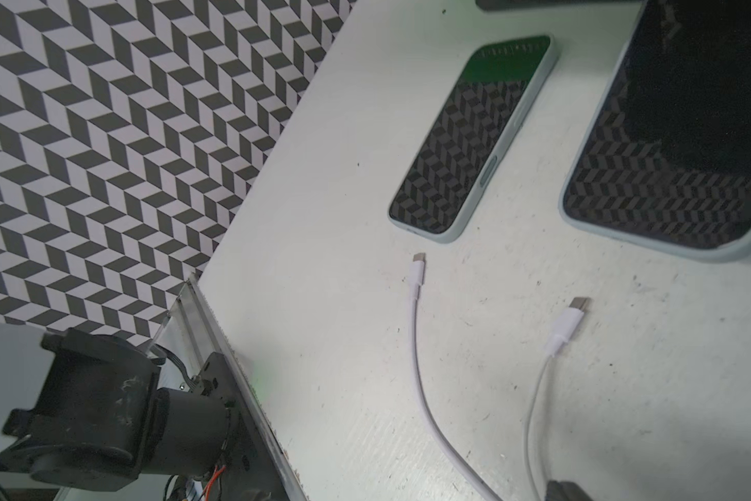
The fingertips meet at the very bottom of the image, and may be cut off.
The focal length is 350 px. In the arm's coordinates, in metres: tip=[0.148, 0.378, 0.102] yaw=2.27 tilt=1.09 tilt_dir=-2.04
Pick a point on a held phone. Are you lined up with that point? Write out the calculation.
Held phone: pixel (703, 118)
Going straight down, the gripper lands at: (500, 496)
Gap right in the image ≈ 0.119 m
Gap up in the image ≈ 0.139 m
Image right, in the arm's axes = (cos(yaw), sin(yaw)) = (cos(2.27), sin(2.27)) = (-0.644, 0.765)
Image up, in the arm's axes = (-sin(yaw), cos(yaw)) = (-0.765, -0.644)
Move = gap right × image right + gap up × image up = 0.119 × (-0.644, 0.765) + 0.139 × (-0.765, -0.644) = (-0.183, 0.002) m
New position = tip + move = (0.148, 0.378) + (-0.183, 0.002) = (-0.035, 0.380) m
Length of the move = √((-0.183)² + 0.002²) = 0.183 m
Lined up (within 0.02 m)? 0.183 ≥ 0.02, so no
